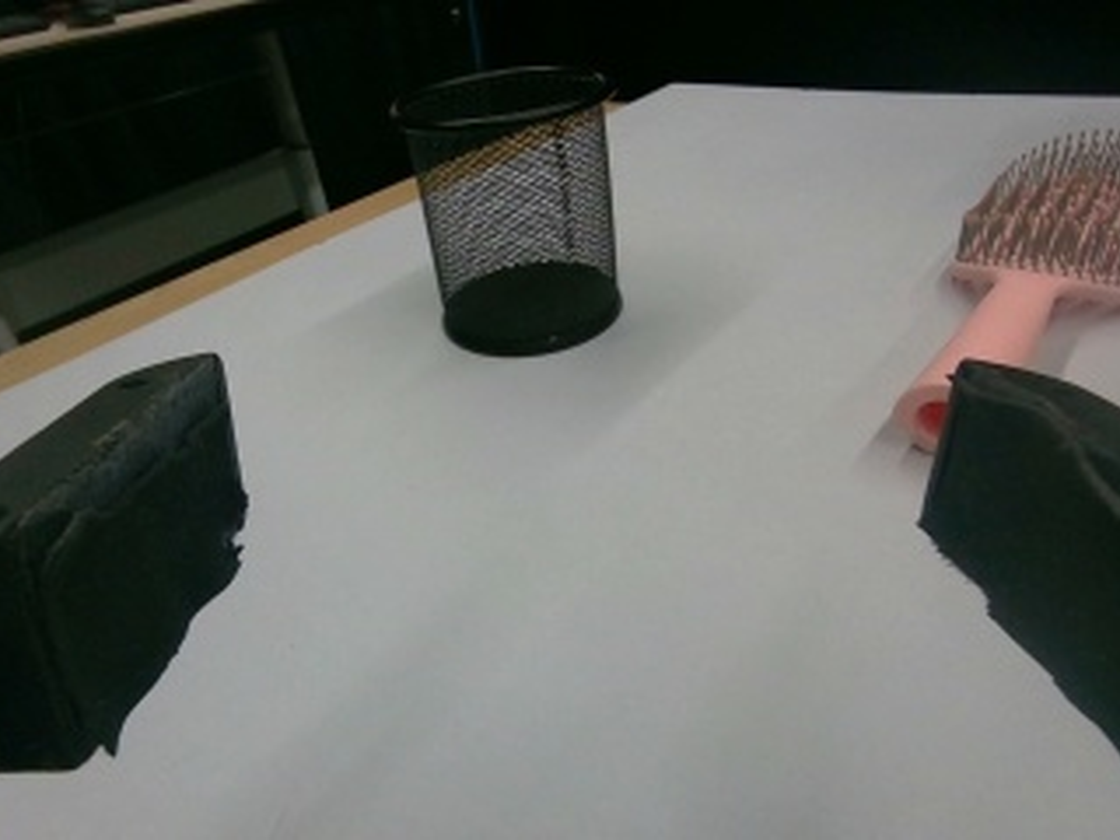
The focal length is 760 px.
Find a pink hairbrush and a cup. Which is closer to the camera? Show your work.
Pink hairbrush: pixel (1065, 232), depth: about 30.5 cm
Cup: pixel (502, 127), depth: about 26.9 cm
Compare the depths: 26.9 < 30.5
Closer to the camera: cup
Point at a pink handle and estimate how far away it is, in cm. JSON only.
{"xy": [999, 334], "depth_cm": 25.8}
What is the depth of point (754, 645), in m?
0.193
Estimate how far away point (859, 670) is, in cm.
18.3
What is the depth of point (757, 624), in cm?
19.9
